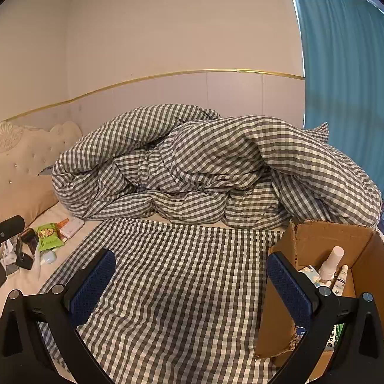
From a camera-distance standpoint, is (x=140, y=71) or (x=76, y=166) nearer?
(x=76, y=166)

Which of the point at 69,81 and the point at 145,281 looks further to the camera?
the point at 69,81

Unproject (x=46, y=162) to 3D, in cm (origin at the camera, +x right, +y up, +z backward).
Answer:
(-118.0, 25.2, -112.8)

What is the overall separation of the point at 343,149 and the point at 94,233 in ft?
6.13

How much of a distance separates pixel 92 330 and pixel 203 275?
31.2 centimetres

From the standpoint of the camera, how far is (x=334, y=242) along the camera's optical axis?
330 millimetres

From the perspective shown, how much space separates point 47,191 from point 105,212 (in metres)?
0.48

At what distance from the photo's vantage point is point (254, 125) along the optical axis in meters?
0.42

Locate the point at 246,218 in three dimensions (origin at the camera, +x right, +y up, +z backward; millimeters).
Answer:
(171, -81, -549)

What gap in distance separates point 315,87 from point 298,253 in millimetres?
1329

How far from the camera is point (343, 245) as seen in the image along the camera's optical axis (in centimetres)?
32.1

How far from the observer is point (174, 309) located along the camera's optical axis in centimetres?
34.5

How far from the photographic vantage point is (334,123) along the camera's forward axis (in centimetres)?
108.8

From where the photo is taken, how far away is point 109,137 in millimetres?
524

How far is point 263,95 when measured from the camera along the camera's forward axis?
3.654 feet

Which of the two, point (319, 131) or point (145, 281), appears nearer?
point (145, 281)

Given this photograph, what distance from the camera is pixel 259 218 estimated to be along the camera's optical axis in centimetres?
53.2

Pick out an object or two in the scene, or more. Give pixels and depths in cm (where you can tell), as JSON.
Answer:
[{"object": "open cardboard box", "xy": [369, 266]}, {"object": "white bottle", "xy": [334, 261], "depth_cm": 30.6}]
